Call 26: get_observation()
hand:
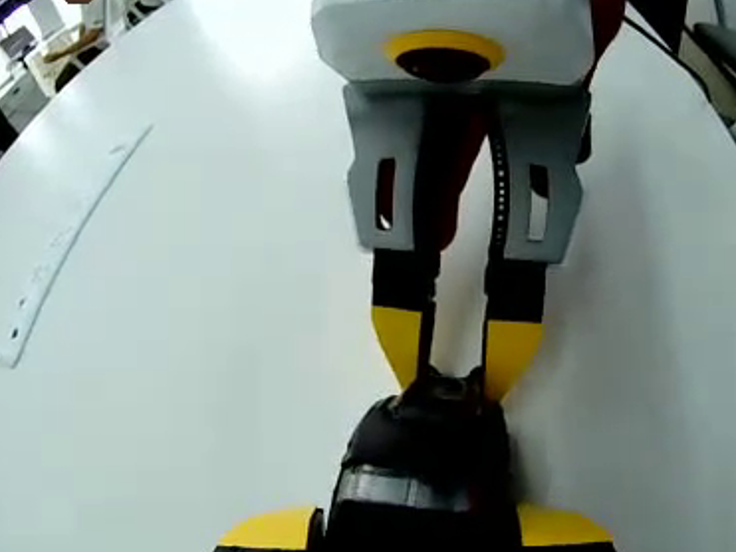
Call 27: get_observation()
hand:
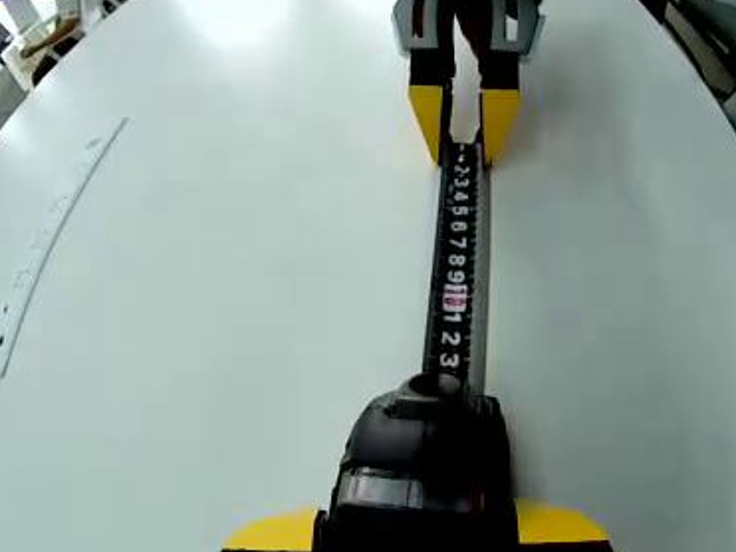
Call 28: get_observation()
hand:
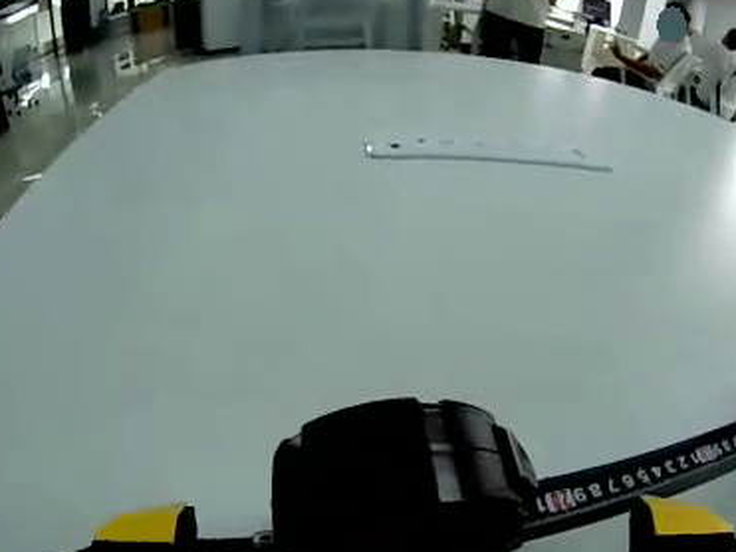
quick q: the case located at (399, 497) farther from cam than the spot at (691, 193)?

no

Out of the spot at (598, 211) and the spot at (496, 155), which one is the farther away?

the spot at (496, 155)

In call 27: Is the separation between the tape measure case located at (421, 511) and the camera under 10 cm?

yes

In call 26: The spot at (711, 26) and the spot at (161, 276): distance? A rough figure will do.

203 cm

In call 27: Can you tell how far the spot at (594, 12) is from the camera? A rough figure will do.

34 cm

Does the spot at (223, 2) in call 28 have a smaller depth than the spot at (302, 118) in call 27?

no

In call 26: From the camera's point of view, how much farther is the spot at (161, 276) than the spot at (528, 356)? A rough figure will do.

12 cm

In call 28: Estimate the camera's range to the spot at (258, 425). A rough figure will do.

20 cm

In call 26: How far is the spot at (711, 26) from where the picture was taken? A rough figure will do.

108 cm

